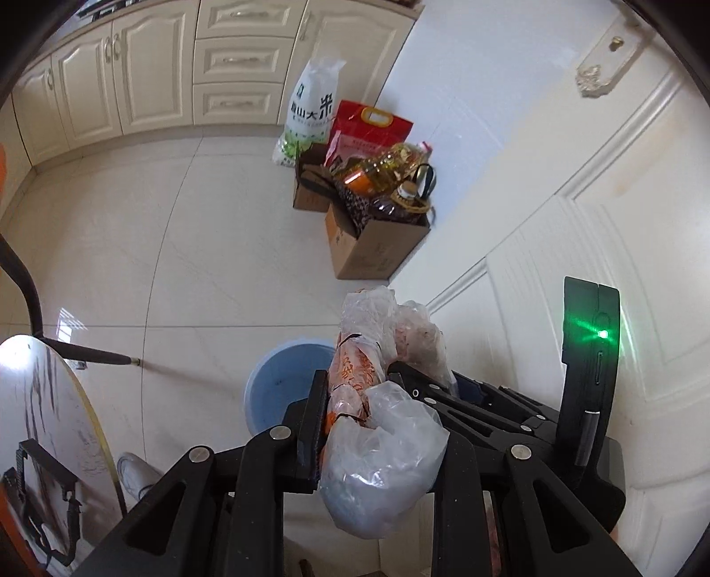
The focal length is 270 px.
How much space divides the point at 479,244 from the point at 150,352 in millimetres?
917

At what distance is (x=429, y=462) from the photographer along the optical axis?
6.6 cm

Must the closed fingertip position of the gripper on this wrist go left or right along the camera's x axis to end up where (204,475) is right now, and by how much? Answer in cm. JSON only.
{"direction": "left", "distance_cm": 3.8}

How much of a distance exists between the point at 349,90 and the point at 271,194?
669 millimetres

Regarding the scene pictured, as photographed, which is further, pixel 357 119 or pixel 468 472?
pixel 357 119

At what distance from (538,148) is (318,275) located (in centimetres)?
78.5

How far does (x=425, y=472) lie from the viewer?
0.214ft

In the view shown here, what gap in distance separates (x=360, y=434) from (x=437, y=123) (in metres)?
1.03

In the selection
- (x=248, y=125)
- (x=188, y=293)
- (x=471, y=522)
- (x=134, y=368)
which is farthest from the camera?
(x=248, y=125)

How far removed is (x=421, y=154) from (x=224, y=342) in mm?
877

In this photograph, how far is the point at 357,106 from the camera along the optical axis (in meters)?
0.85

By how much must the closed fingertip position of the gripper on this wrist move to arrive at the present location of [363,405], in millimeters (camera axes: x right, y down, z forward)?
(2, -6, -40)

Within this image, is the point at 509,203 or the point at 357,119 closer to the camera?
the point at 509,203

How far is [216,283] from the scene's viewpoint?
848 mm

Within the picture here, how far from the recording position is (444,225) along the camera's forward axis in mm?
610

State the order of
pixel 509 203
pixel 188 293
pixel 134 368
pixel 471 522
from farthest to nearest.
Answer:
pixel 188 293
pixel 134 368
pixel 509 203
pixel 471 522

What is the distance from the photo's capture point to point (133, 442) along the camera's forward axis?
574 millimetres

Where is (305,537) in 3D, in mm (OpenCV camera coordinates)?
(-149, 617, 612)

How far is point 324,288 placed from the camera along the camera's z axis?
37.95 inches

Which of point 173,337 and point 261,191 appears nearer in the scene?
point 173,337

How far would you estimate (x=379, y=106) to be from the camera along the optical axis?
3.772 feet

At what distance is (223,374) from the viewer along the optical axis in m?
0.75

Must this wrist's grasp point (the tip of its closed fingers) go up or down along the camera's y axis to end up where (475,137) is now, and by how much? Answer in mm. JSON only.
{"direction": "up", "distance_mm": 539}

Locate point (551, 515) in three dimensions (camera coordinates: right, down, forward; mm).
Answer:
(48, 49, 45)

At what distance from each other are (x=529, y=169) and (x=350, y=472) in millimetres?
498

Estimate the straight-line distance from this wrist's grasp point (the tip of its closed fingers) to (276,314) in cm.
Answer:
79.0

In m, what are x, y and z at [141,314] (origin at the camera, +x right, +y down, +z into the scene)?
(-0.697, -0.007, 0.723)
